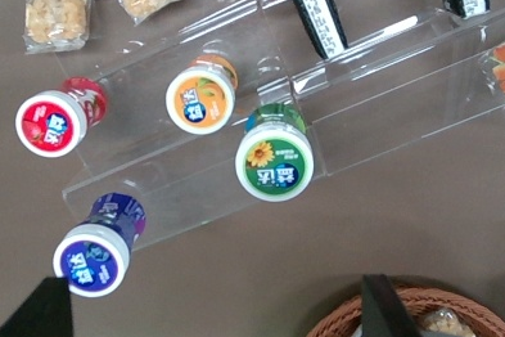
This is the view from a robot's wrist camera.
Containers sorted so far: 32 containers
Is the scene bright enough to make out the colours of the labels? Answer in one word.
Yes
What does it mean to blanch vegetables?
Boil briefly, then chill in ice water
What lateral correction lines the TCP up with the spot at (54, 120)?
6.1 inches left
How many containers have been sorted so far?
So far, 32 containers have been sorted.
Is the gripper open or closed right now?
The gripper is open, with its two dark fingers spread wide apart.
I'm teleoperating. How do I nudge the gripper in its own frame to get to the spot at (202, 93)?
1.3 inches left, 1.4 inches up and 10.0 inches forward
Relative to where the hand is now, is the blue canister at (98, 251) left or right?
Left
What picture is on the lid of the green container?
A yellow flower
